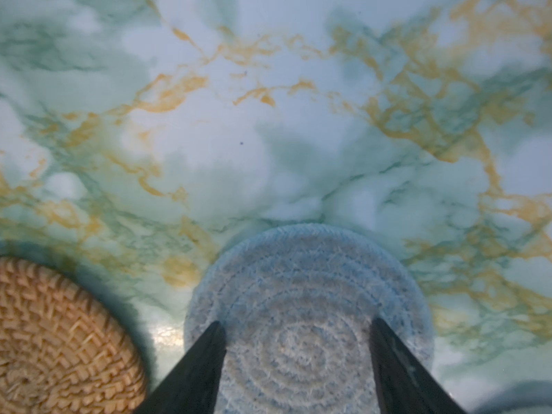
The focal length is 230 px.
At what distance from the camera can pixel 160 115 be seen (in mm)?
89

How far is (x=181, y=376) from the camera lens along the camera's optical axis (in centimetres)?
6.8

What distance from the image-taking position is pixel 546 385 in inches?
3.82

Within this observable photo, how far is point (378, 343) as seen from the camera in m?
0.08

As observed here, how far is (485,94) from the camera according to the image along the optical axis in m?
0.08

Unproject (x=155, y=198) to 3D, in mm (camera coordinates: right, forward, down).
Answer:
(-47, 96, -3)

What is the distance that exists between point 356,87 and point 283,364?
4.26 inches

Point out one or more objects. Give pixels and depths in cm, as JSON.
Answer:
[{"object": "bluish coaster", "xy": [308, 286], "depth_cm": 9.2}]

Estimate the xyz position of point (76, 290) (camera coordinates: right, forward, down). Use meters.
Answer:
(-0.082, 0.104, 0.032)

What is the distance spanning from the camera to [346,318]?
9.3 centimetres

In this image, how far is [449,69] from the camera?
0.07m

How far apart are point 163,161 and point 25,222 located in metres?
0.06

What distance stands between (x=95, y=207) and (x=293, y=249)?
0.268 feet

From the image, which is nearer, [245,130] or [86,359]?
[245,130]

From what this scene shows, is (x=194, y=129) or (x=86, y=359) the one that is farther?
(x=86, y=359)

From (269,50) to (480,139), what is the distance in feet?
0.27

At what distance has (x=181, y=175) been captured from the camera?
0.306 feet
